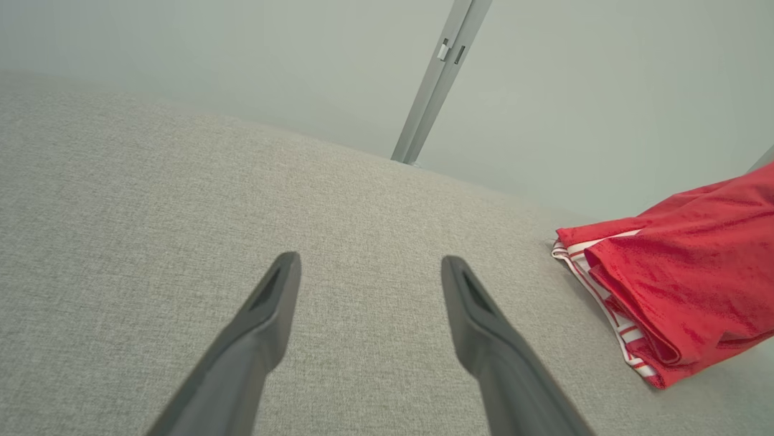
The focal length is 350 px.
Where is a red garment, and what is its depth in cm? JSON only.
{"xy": [704, 277], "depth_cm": 28.9}
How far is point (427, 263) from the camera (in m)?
0.294
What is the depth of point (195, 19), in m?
0.586
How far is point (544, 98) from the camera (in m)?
0.744
